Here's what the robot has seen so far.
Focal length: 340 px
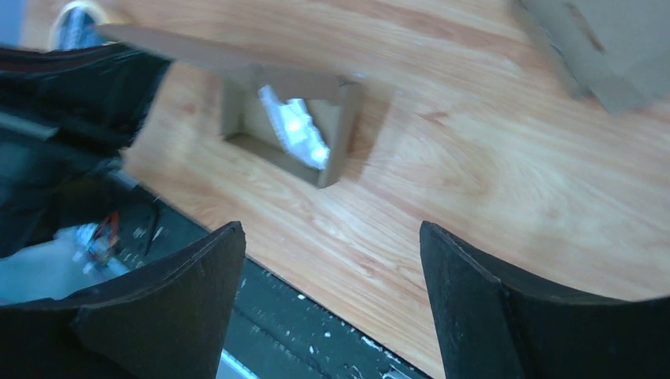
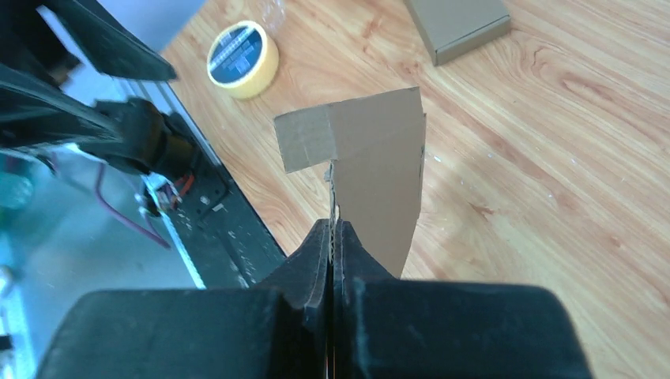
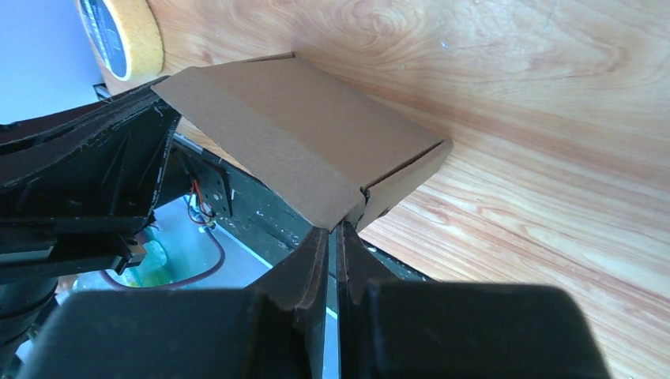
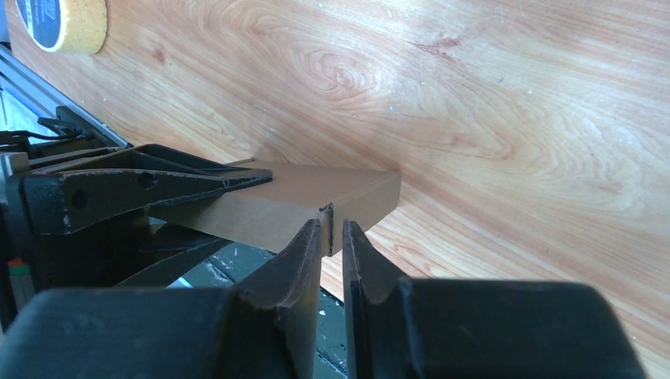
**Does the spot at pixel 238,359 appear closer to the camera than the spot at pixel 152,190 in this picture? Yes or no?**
yes

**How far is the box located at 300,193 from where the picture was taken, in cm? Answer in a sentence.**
The distance from the camera to the box located at 300,193 is 17.9 cm.

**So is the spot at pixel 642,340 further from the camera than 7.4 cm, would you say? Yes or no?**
yes

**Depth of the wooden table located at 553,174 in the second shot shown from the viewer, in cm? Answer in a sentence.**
By my estimate, the wooden table located at 553,174 in the second shot shown is 33.1 cm from the camera.

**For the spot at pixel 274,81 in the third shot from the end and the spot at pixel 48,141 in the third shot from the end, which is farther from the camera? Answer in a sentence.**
Between the spot at pixel 274,81 in the third shot from the end and the spot at pixel 48,141 in the third shot from the end, the more distant from the lens is the spot at pixel 274,81 in the third shot from the end.

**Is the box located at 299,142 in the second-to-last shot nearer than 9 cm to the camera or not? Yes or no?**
no

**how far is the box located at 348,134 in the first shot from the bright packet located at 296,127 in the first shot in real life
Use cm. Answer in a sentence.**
The estimated distance from the box located at 348,134 in the first shot to the bright packet located at 296,127 in the first shot is 4.9 cm.

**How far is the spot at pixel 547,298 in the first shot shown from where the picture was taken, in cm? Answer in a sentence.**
The camera depth at the spot at pixel 547,298 in the first shot shown is 6.1 cm.

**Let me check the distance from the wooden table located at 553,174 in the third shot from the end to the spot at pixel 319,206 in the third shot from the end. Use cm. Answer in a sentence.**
From the wooden table located at 553,174 in the third shot from the end to the spot at pixel 319,206 in the third shot from the end it is 25.4 cm.

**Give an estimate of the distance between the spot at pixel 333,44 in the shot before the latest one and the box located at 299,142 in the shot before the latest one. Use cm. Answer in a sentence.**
Taking depth into account, the spot at pixel 333,44 in the shot before the latest one and the box located at 299,142 in the shot before the latest one are 9.7 cm apart.

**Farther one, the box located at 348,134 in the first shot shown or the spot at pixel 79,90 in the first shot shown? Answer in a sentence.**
Looking at the box located at 348,134 in the first shot shown and the spot at pixel 79,90 in the first shot shown, the one further back is the box located at 348,134 in the first shot shown.

